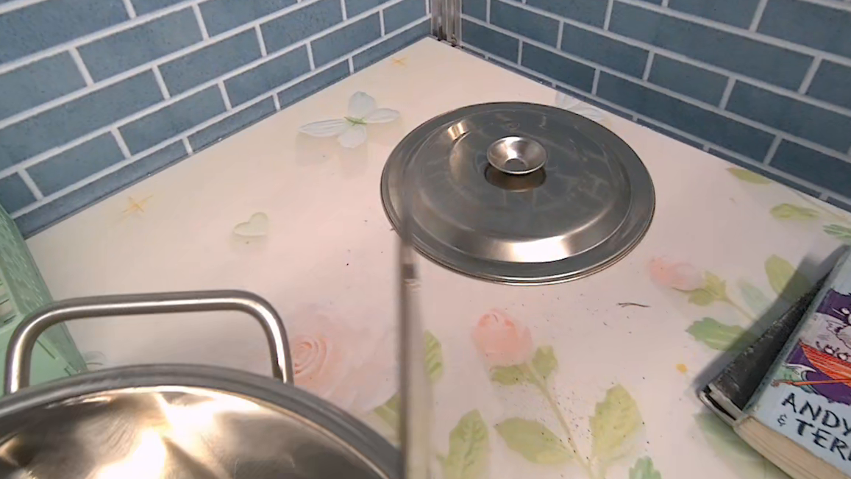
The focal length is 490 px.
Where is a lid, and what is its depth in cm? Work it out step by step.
Location: (521, 190)
Edge pixels: (381, 192), (653, 192)
Span in the image = 653 - 381 = 272 px
True span: about 25.6 cm
Depth = focal length * true span / span in the image = 490 * 25.6 / 272 = 46.1 cm
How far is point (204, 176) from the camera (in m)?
0.521
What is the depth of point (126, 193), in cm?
51.1
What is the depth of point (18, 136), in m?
0.458
